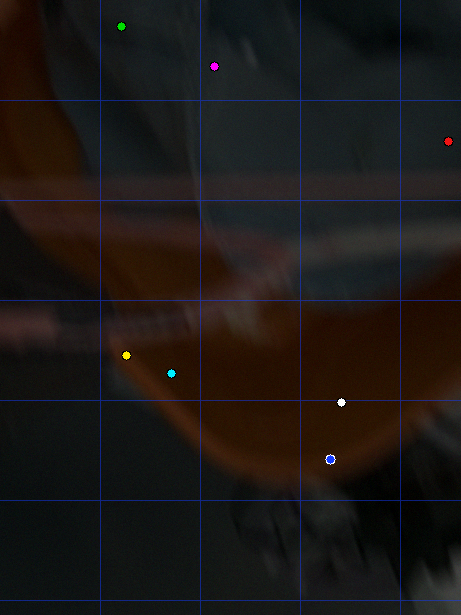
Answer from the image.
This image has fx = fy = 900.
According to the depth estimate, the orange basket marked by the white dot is 19.5 inches from the camera.
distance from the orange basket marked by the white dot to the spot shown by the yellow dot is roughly 5.7 inches
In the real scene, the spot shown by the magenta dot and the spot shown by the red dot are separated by 5.4 inches, point to point.
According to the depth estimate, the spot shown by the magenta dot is 16.8 inches from the camera.
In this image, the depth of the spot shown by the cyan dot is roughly 18.0 inches.
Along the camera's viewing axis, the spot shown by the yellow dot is 15.9 inches out.
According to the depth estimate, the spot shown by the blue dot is 17.8 inches from the camera.
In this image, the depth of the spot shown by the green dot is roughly 14.6 inches.
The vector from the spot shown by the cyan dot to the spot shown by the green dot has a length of 6.8 inches.
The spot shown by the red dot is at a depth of 19.1 inches.
